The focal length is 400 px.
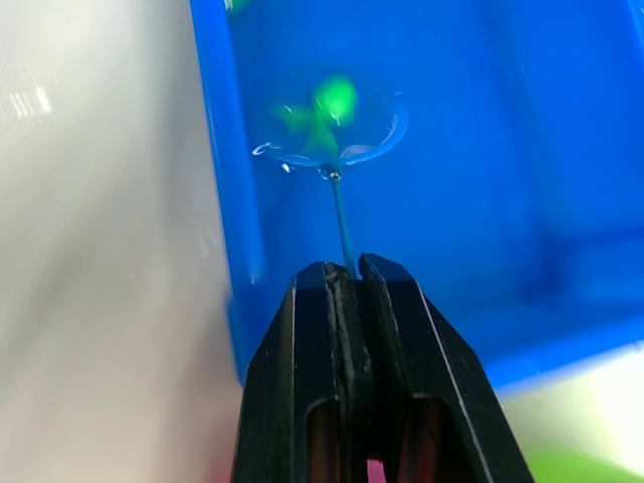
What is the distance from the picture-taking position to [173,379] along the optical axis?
0.19m

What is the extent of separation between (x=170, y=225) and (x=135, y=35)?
9.6 centimetres

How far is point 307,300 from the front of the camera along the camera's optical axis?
69 millimetres

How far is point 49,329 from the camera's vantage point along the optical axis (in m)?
0.17

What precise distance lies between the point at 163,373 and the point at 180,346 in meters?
0.01

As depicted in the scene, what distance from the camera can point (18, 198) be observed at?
0.18 metres

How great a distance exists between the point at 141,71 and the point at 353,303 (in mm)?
180

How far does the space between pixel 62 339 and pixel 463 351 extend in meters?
0.18

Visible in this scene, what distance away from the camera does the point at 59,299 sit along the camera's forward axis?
0.582 ft

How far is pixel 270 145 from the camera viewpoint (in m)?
0.16

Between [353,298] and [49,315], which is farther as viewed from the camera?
[49,315]

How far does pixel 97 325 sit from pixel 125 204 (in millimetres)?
58

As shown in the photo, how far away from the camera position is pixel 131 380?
18.4 centimetres

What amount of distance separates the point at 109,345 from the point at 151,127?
0.11 metres

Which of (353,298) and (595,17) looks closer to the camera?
(353,298)

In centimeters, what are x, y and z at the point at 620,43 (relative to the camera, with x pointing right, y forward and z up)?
(14.4, 18.6, 9.3)

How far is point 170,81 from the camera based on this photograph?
19.5 cm

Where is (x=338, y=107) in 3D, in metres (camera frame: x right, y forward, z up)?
(0.008, 0.170, 0.056)

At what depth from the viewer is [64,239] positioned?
0.18 metres

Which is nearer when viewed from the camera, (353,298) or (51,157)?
(353,298)

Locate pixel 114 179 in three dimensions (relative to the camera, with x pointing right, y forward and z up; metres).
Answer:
(-0.099, 0.187, 0.027)
